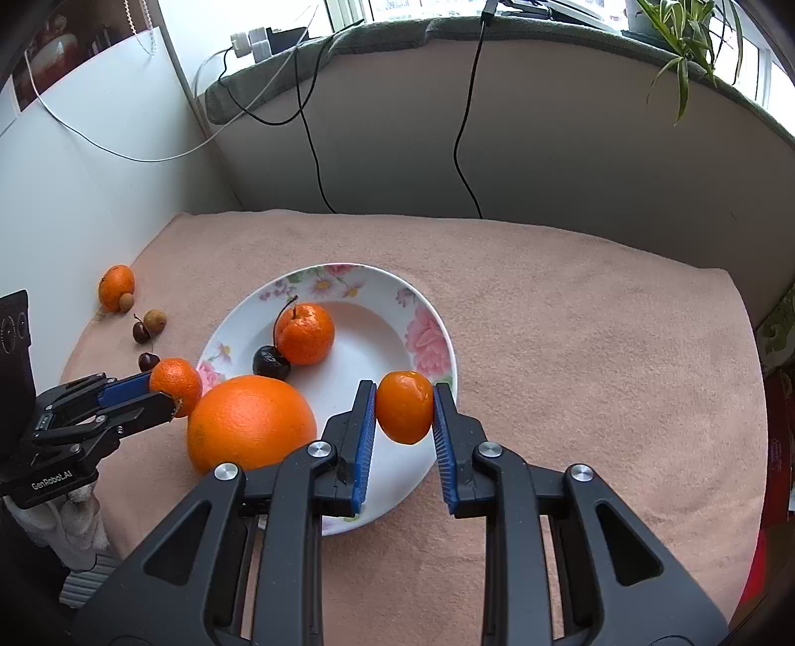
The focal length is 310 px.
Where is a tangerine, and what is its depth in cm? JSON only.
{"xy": [405, 414], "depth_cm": 10.6}
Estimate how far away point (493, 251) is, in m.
0.242
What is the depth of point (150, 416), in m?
0.122
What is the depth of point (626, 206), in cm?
30.1
